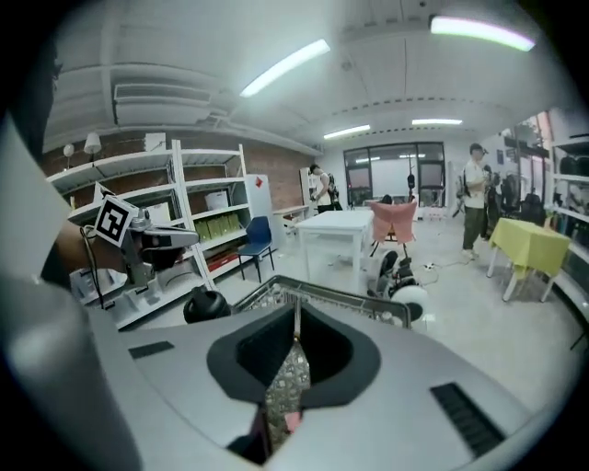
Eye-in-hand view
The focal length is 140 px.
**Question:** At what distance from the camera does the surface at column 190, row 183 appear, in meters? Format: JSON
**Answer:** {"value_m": 1.411}

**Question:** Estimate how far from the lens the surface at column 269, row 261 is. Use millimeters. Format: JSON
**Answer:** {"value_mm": 2428}

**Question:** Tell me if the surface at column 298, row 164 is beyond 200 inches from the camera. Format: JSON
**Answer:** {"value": false}

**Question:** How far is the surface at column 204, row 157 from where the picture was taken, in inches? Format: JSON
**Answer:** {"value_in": 66.5}

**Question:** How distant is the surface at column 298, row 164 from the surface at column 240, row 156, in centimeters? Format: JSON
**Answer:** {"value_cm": 277.6}

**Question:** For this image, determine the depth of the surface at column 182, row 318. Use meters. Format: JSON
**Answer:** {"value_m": 1.153}

